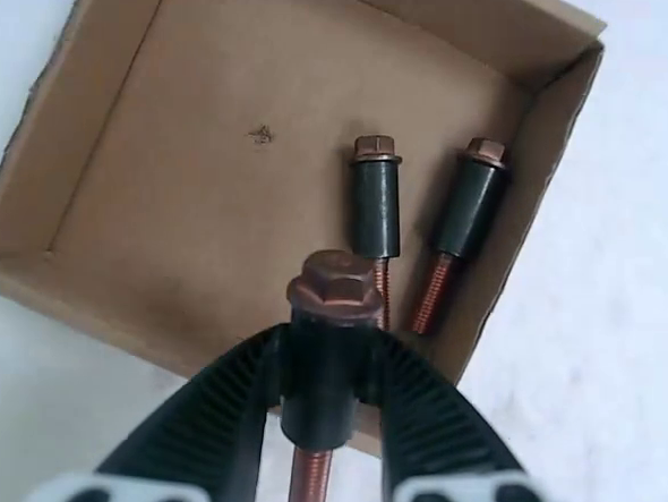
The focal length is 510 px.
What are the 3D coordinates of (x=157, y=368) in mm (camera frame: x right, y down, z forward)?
(-69, 46, 202)

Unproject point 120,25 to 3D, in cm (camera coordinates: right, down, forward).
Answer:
(-7.4, -7.8, 18.0)

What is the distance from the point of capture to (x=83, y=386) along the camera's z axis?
20.1 centimetres

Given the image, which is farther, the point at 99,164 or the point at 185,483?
the point at 99,164

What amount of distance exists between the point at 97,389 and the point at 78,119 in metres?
0.102

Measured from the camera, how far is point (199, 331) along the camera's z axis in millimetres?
198

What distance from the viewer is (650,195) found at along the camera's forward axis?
0.210 meters

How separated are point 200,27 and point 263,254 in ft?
0.302

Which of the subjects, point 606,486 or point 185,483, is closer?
point 185,483

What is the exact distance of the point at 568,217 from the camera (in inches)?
8.21

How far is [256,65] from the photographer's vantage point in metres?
0.204

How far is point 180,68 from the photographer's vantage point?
0.666 feet

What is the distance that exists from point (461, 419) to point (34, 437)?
0.593 feet

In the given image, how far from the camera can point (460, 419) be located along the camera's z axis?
0.093m

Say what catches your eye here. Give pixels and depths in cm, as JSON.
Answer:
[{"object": "cardboard box", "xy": [193, 179], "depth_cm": 20.3}]

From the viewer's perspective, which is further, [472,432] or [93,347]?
[93,347]

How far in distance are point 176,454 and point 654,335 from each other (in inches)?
7.88

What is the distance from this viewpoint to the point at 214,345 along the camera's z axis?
0.629 ft
